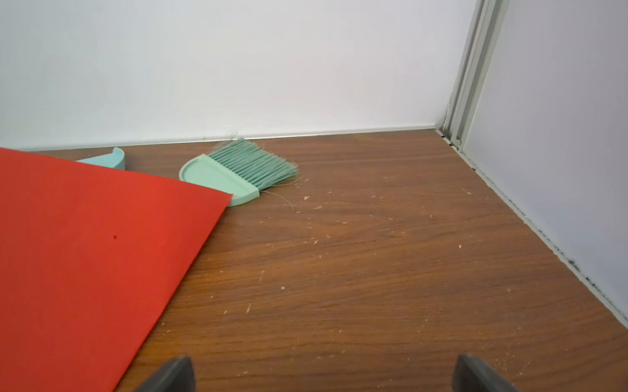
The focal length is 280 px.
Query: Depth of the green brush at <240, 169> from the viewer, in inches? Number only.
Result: 14.9
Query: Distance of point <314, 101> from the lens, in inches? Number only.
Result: 17.8
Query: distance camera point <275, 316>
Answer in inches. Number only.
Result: 8.5
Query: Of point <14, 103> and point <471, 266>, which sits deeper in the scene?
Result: point <14, 103>
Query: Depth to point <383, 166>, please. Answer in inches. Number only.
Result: 15.9
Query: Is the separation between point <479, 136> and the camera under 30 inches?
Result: yes
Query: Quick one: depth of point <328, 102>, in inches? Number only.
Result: 17.9
